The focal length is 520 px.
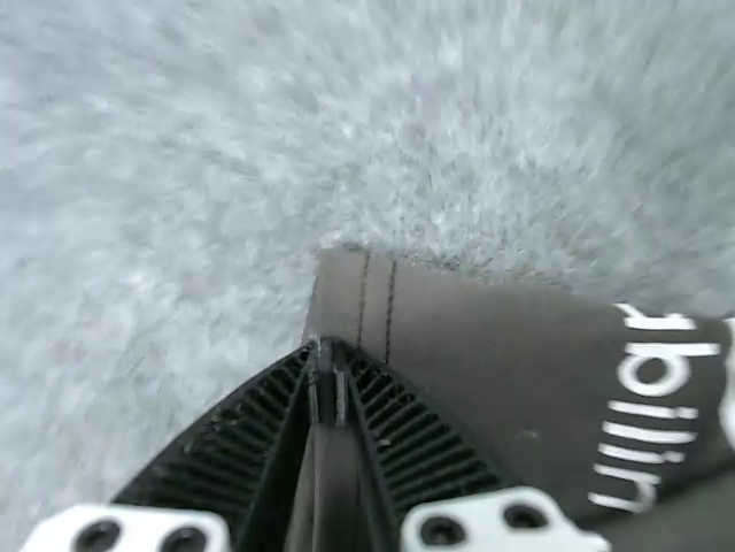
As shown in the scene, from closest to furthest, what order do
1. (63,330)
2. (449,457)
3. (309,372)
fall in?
(449,457) → (309,372) → (63,330)

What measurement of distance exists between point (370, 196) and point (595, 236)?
0.058 m

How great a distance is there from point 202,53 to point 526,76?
0.272 ft

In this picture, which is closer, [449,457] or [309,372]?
[449,457]

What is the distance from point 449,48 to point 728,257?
0.088 metres

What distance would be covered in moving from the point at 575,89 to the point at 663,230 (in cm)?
4.2

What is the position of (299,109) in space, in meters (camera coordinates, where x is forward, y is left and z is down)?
(0.136, 0.014, -0.041)

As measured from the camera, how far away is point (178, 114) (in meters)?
0.138

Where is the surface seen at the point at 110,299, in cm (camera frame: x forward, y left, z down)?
(14.5, 6.7, 0.8)

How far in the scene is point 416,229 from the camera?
137 millimetres

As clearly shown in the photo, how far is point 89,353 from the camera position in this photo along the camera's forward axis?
14.7 centimetres

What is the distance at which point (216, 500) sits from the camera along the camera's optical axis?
81mm

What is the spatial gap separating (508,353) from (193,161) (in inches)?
3.74

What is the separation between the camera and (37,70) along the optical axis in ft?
0.456

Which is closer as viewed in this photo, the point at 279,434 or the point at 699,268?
the point at 279,434

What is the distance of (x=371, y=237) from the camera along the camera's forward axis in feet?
0.452

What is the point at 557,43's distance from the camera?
0.130 metres

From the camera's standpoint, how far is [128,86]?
0.138 meters

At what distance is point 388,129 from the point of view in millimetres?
135

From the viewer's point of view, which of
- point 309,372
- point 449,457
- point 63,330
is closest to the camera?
point 449,457

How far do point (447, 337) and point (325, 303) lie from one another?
3.2 centimetres

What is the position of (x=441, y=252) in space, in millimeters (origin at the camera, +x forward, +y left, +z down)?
(137, -23, -5)

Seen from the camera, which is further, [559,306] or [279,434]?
[559,306]
